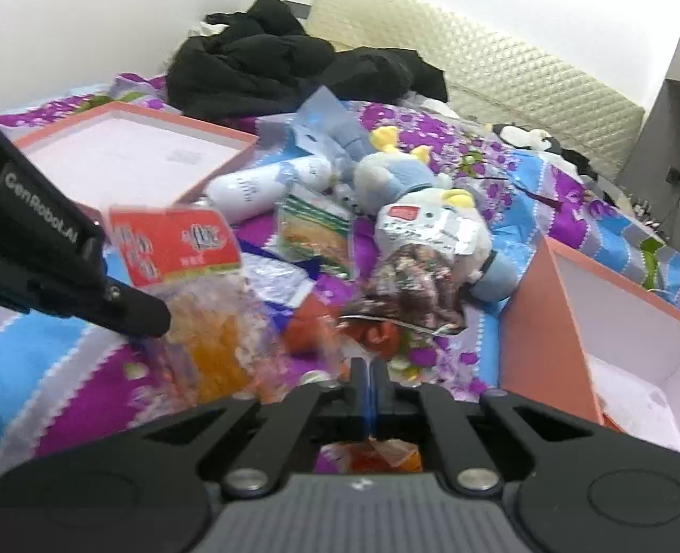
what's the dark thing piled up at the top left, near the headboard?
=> it's a crumpled bundle of black fabric, like a jacket or blanket.
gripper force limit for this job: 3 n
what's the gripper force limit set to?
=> 3 n
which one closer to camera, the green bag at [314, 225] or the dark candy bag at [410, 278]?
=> The dark candy bag.
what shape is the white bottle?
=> roughly cylindrical
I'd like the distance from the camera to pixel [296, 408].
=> 8.6 cm.
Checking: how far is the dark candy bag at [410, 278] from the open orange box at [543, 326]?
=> 12.6 cm.
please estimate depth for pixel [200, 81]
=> 68.5 cm.
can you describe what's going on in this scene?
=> a robot gripper is reaching over a bed with a purple, blue and white floral cover. there's a jumble of snack packets, plush toys and a white bottle in the middle, with a pinkish-orange box on either side. a dark bundle of fabric sits further back near the padded headboard.
